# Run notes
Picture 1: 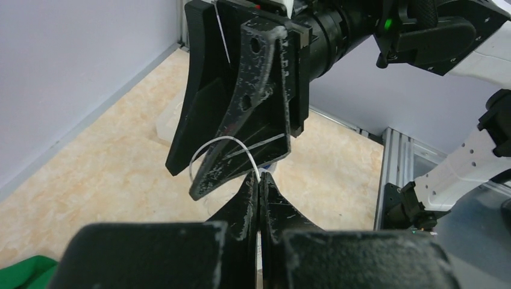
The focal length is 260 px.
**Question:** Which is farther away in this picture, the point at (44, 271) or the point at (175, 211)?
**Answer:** point at (175, 211)

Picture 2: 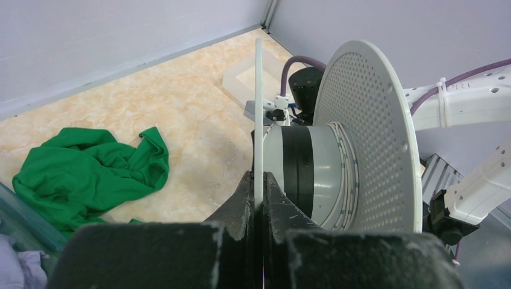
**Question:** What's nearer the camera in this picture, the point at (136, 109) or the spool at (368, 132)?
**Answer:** spool at (368, 132)

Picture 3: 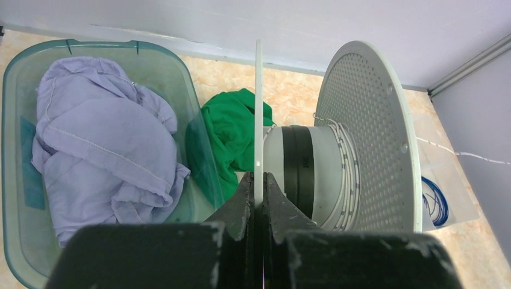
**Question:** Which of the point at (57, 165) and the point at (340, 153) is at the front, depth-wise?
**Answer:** point at (340, 153)

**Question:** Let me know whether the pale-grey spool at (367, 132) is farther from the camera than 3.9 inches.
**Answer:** yes

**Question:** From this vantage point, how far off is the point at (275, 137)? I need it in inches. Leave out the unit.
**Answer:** 6.6

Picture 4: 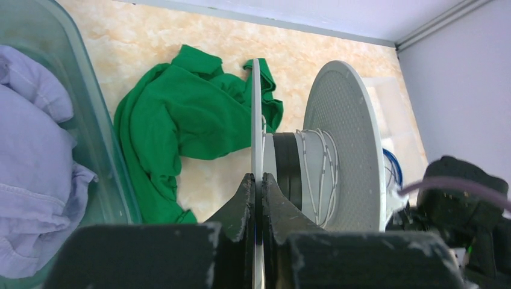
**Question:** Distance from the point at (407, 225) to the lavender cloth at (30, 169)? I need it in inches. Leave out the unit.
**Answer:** 16.8

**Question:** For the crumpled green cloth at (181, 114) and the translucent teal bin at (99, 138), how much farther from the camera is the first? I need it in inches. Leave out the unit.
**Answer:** 2.4

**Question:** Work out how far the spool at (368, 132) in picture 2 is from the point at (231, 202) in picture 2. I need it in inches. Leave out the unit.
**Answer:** 3.4

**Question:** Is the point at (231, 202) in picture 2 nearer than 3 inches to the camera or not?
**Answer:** no

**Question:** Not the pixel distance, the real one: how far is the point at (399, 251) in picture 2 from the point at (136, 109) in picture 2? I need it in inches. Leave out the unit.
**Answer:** 24.9

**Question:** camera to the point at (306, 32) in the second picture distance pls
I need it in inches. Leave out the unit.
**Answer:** 35.2

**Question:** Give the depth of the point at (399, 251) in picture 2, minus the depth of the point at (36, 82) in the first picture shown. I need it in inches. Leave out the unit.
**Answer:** -17.3

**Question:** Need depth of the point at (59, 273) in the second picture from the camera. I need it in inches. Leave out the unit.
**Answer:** 1.2

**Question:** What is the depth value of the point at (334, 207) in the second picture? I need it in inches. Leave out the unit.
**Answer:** 6.2

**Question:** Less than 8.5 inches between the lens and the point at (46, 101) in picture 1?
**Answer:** no

